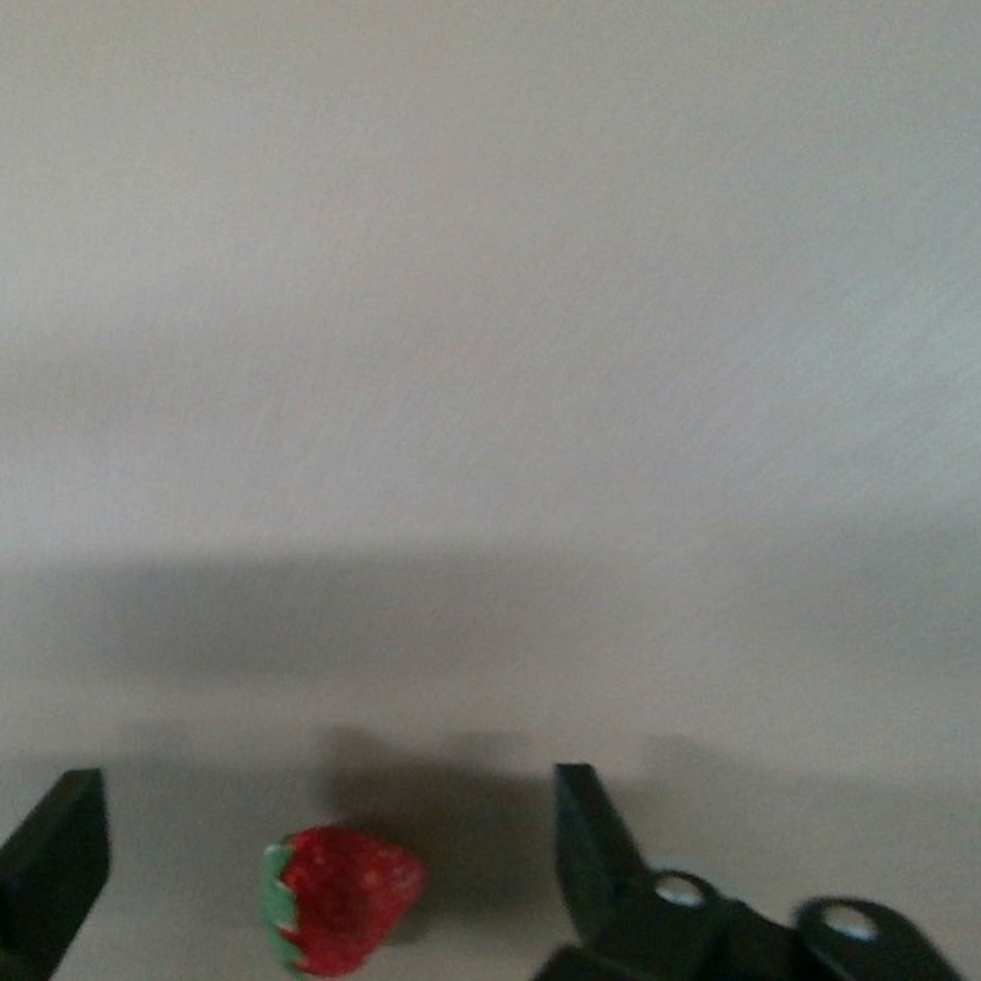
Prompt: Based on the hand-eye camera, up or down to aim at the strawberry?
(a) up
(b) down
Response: (b)

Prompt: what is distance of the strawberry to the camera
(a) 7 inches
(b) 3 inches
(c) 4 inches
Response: (a)

